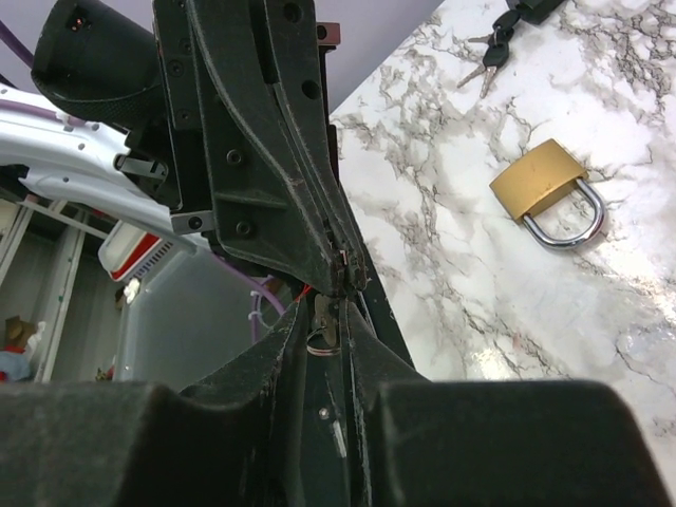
Query: If the image is read out row by row starting from the top, is the brass padlock reached after the key seen at (496, 57)?
Result: yes
Query: If this photo were placed immediately to the right of another photo, would the brass padlock be closer to the join than to this photo's outer edge?
Result: no
Query: Scanning the camera image from right to left, does the brass padlock show up later than the gripper?
Result: no
